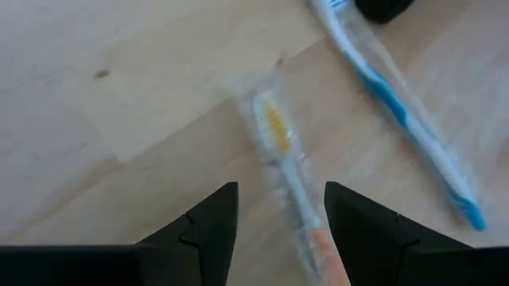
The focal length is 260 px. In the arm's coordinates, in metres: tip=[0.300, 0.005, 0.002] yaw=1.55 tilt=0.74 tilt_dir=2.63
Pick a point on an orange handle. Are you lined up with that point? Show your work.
Orange handle: at (324, 253)
Going straight down, the gripper lands at: (268, 193)
Error right in the picture ≈ 0.029 m
Error up in the picture ≈ -0.027 m
Picture right, in the arm's axes = (cos(yaw), sin(yaw)) = (cos(1.55), sin(1.55)) = (0.021, 1.000)
Picture up, in the arm's axes = (-sin(yaw), cos(yaw)) = (-1.000, 0.021)
Move = error right * picture right + error up * picture up = 0.029 * (0.021, 1.000) + (-0.027) * (-1.000, 0.021) = (0.028, 0.028) m
New position = tip + move = (0.300, 0.005) + (0.028, 0.028) = (0.328, 0.033) m
Length of the move = sqrt(0.028^2 + 0.028^2) = 0.040 m
Lined up (within 0.02 m)? 0.040 >= 0.02, so no
